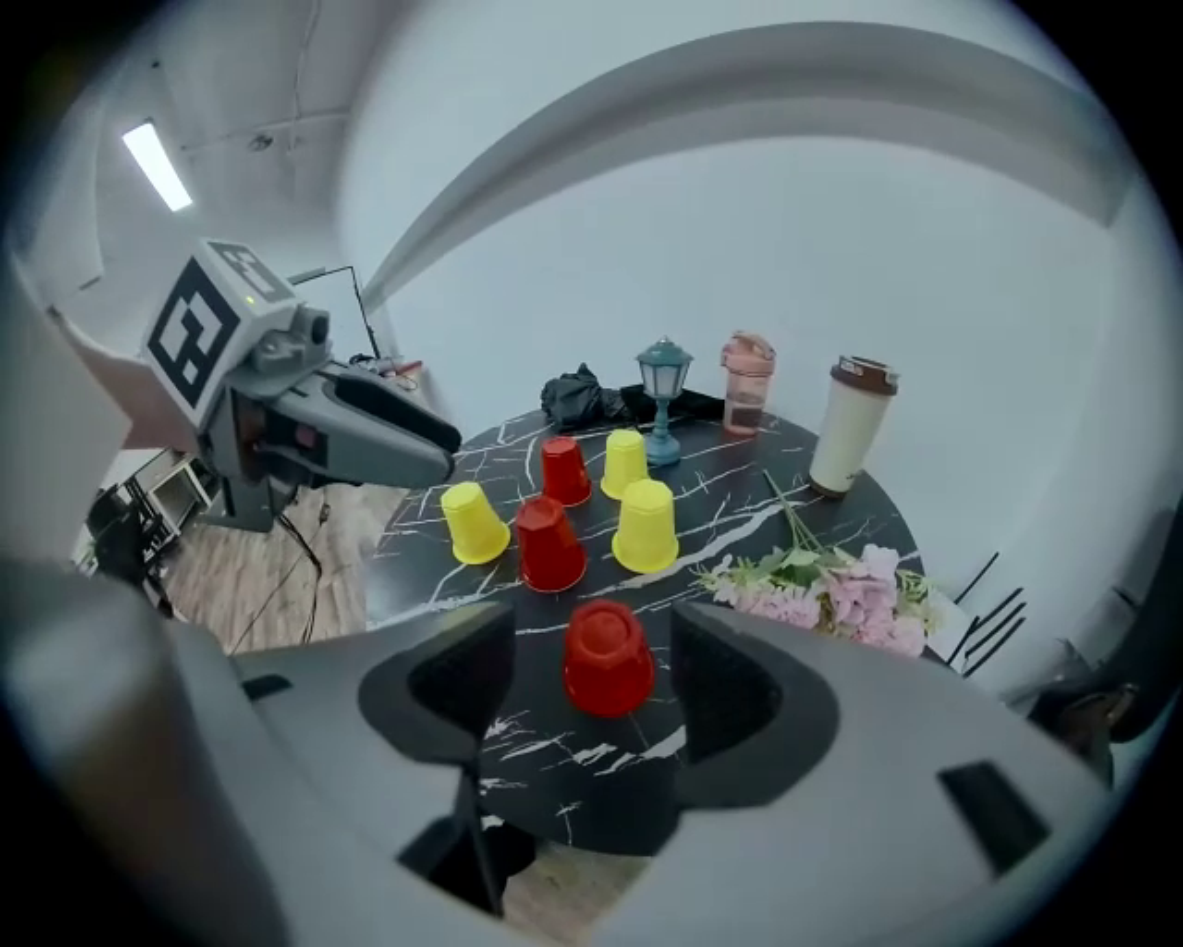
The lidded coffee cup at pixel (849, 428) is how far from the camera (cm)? 27.9 centimeters
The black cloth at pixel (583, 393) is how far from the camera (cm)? 58.5 centimeters
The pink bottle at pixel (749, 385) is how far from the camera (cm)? 44.9 centimeters
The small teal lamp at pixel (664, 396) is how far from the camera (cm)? 39.1 centimeters
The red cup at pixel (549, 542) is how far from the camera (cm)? 25.0 centimeters
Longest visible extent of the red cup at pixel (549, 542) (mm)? 101 millimeters
